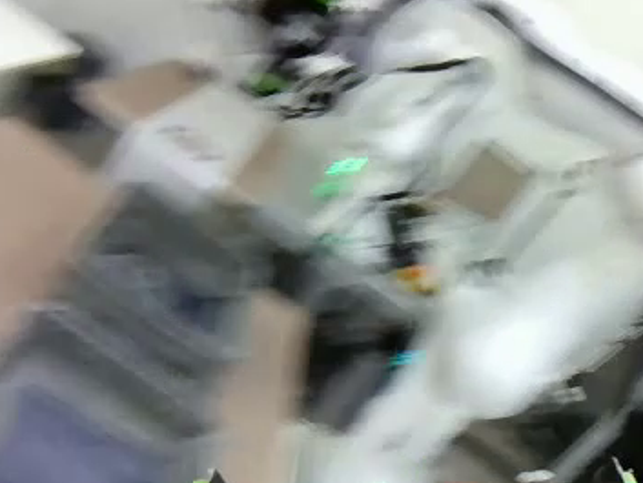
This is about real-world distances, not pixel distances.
From the point at (157, 2) to the point at (19, 93) it is 0.88 metres.
From the camera's viewpoint, the closer of the point at (237, 106) and the point at (321, 288) is the point at (321, 288).
Along the camera's viewing axis, the point at (19, 93) is 3.26 metres out.
In the real scene, the point at (321, 288) and the point at (308, 270) are separated by 0.07 metres, point to point.
A straight line from the point at (317, 188) to the point at (623, 0) would be 2.13 metres long.
The estimated depth of the point at (317, 188) from the camera is 2.38 metres.
